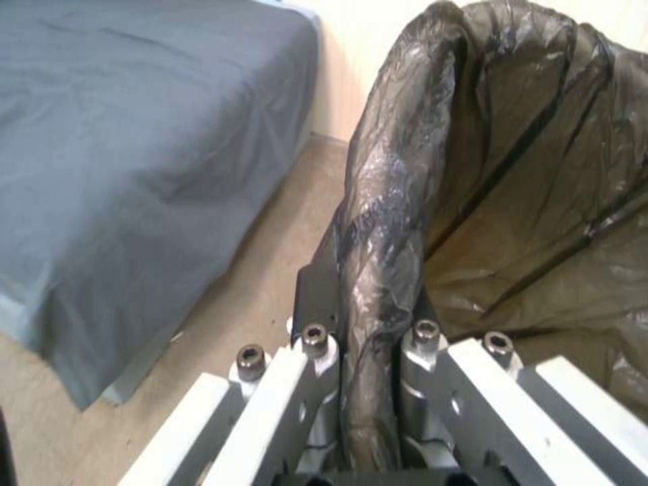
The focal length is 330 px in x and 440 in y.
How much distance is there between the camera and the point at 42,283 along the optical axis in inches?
12.28

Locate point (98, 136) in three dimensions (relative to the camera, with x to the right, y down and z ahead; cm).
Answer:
(-28.2, -10.6, 41.4)

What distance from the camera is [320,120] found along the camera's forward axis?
101.3cm

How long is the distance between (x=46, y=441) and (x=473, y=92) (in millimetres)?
635

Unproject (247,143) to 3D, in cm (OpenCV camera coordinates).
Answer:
(-13.1, -13.7, 57.4)

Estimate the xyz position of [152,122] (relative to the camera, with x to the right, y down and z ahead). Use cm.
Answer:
(-23.1, -12.9, 44.8)

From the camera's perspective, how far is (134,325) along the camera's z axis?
1.358 ft

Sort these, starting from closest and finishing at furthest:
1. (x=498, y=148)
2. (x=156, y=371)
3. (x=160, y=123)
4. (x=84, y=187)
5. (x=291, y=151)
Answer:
(x=498, y=148)
(x=84, y=187)
(x=160, y=123)
(x=156, y=371)
(x=291, y=151)

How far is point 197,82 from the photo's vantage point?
1.743 ft

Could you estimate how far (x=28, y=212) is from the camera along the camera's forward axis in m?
0.33

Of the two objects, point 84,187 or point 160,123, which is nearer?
point 84,187

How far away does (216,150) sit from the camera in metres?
0.50

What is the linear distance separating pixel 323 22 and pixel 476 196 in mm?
783

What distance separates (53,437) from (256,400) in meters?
0.59

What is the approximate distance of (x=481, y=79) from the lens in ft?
0.56

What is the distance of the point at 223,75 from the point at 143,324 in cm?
32.4

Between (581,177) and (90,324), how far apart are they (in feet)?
1.46

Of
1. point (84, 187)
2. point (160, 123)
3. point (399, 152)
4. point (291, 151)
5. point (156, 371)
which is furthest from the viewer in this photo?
point (291, 151)

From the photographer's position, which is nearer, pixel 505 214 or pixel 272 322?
pixel 505 214

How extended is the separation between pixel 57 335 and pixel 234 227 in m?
0.28

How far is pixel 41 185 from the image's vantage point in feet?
1.15

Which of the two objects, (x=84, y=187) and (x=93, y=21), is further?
(x=93, y=21)

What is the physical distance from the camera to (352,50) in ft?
2.86
